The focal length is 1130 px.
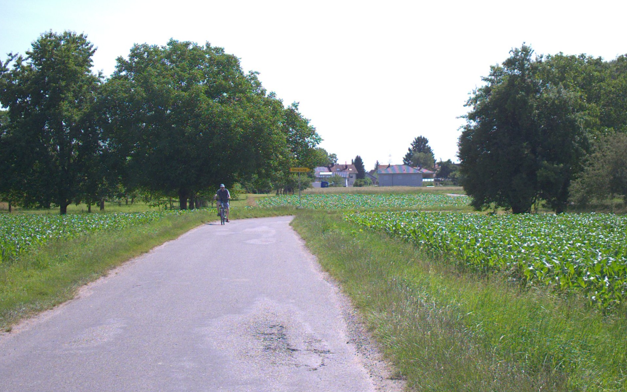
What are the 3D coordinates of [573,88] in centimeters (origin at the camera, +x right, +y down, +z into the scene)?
(1523, -622, 6607)

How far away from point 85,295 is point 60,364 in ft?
21.8

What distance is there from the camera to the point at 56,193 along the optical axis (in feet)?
259

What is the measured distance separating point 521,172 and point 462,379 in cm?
5838

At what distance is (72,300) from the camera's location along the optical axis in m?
15.0

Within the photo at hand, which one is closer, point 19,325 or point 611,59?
point 19,325

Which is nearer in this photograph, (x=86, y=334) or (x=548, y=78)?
(x=86, y=334)

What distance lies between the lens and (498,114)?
66.7 m

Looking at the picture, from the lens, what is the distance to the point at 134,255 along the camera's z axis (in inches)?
882

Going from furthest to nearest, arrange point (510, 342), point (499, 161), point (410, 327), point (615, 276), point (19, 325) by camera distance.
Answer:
point (499, 161)
point (615, 276)
point (19, 325)
point (410, 327)
point (510, 342)

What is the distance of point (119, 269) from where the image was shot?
65.6 feet

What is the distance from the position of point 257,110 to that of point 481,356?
232 ft

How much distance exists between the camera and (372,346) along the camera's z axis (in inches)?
404

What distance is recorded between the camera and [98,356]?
32.2 feet

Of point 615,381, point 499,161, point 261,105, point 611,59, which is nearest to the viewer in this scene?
point 615,381

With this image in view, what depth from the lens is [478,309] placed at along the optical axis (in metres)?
11.5

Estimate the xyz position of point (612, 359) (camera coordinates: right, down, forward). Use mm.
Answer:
(2090, 1136, 7888)

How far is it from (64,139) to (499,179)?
31796mm

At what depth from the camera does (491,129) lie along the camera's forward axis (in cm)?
6627

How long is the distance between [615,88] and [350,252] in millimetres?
52159

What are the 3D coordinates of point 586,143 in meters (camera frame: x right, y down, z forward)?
(15.63, -3.01, 64.65)

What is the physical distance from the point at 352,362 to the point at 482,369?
216 centimetres
